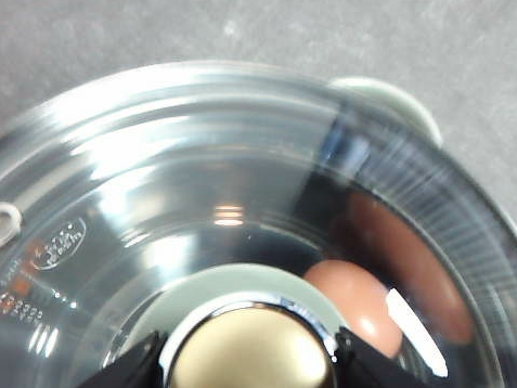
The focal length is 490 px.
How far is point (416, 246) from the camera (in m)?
0.212
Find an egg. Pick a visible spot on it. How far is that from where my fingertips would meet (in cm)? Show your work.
Where the fingertips would meet: pixel (249, 346), depth ≈ 13.3 cm
Egg: pixel (356, 292), depth ≈ 23.5 cm
Ahead = object depth - fingertip depth = 23.5 - 13.3 = 10.2 cm
Right of the fingertips ≈ 5.1 cm
Down from the fingertips ≈ -0.5 cm
Total distance = sqrt(ahead^2 + right^2 + down^2) = sqrt(10.2^2 + 5.1^2 + (-0.5)^2) = 11.4 cm
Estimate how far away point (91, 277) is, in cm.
21.5
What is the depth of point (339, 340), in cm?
12.3
